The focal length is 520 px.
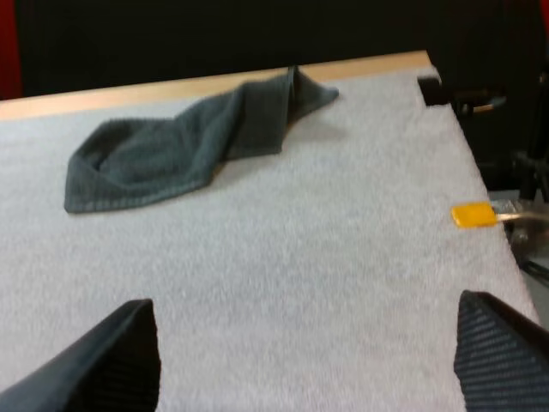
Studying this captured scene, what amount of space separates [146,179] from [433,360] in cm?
36.3

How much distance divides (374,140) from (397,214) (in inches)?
5.10

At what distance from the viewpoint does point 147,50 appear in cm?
121.3

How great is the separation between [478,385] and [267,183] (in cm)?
47.9

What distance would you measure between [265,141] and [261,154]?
0.016 metres

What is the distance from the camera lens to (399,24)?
1.158 m

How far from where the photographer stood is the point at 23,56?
4.236 feet

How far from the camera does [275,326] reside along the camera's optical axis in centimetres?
42.8

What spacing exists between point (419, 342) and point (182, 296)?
20.7 cm

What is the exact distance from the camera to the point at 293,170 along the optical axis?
584 mm

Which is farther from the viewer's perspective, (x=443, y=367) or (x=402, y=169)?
(x=402, y=169)

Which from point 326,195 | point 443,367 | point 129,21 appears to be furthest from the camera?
point 129,21

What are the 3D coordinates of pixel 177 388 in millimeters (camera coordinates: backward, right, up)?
(-399, -79, -132)

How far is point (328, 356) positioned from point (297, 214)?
0.556ft

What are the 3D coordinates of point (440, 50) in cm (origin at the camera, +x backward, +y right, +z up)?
(-117.0, 35.5, 36.5)

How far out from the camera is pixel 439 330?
40.2cm

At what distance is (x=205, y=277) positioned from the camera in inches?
18.95

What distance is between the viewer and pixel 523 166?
106.7cm

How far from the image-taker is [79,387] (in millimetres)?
75

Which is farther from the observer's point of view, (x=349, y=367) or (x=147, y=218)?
(x=147, y=218)

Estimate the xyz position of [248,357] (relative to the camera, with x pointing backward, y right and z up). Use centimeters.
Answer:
(-40.9, -2.5, -11.2)

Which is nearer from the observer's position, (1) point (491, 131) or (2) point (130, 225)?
(2) point (130, 225)

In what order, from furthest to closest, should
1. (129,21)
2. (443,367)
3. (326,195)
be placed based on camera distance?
(129,21), (326,195), (443,367)
